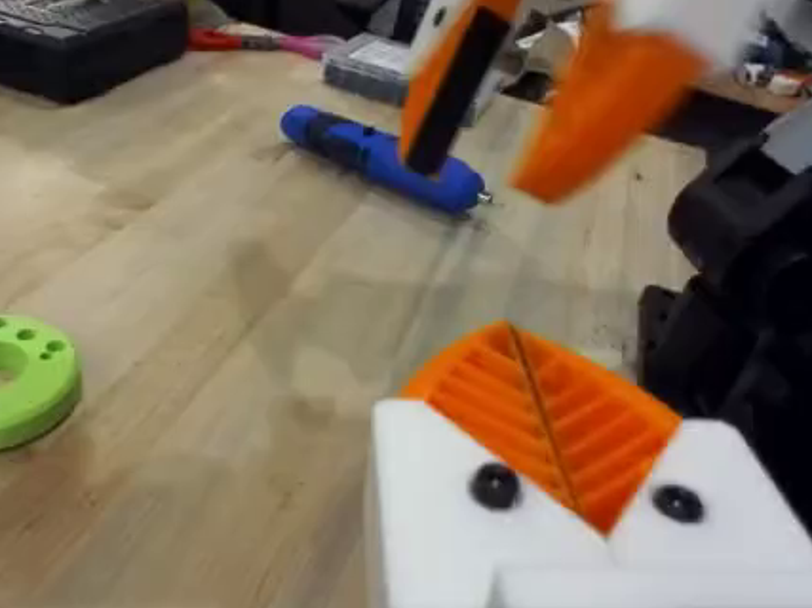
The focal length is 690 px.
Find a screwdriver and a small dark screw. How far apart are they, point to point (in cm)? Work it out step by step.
Screwdriver: at (358, 147), depth: about 62.5 cm
Small dark screw: at (493, 485), depth: about 13.5 cm
Difference across the image: about 19.2 cm
Depth difference = 62.5 - 13.5 = 49.0 cm
Distance = sqrt(difference across the image^2 + depth difference^2) = sqrt(19.2^2 + 49.0^2) = 52.6 cm
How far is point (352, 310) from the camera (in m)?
0.48
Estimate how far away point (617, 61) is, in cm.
20.2
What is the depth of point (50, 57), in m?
0.64
